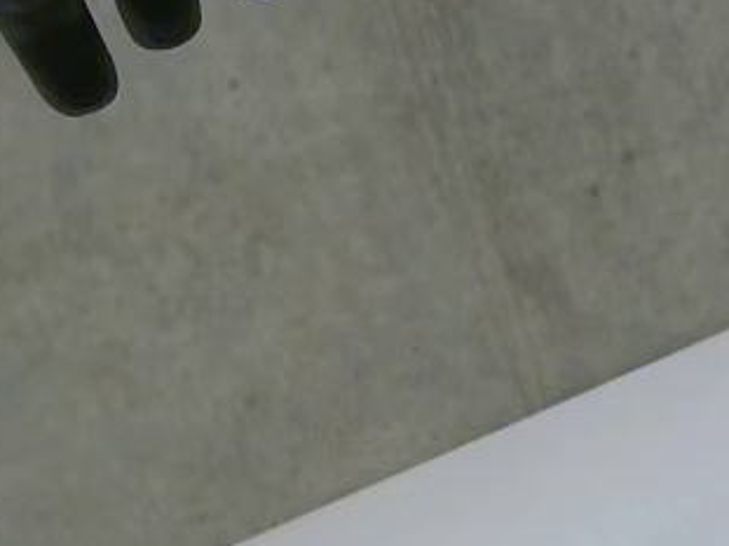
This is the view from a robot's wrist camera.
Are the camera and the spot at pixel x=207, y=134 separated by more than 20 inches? yes
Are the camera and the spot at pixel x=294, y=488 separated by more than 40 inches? no
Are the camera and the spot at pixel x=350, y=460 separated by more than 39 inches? no
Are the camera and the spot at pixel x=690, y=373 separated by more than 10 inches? yes
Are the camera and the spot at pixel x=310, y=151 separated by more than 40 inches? no
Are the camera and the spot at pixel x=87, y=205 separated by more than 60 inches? no
